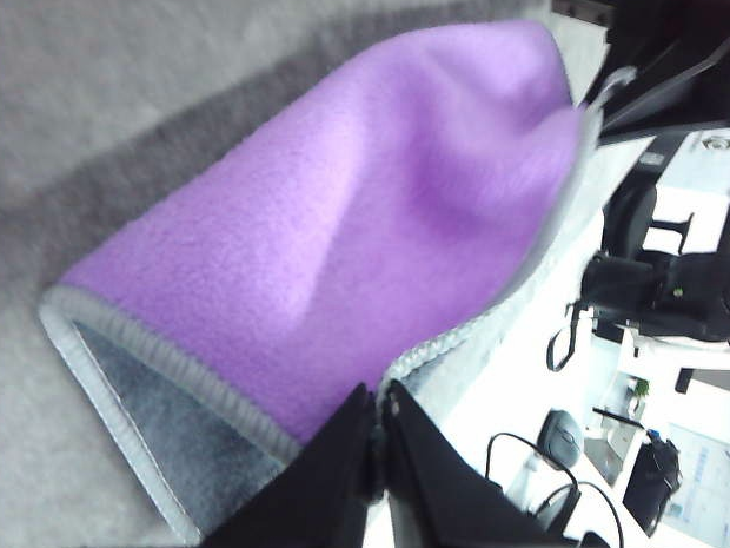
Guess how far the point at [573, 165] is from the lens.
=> 6.9 in
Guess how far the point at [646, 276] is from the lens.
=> 21.6 in
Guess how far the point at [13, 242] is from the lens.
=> 4.8 in
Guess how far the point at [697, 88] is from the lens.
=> 8.5 in
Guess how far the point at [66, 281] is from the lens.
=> 5.1 in
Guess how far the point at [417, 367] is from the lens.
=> 5.4 in
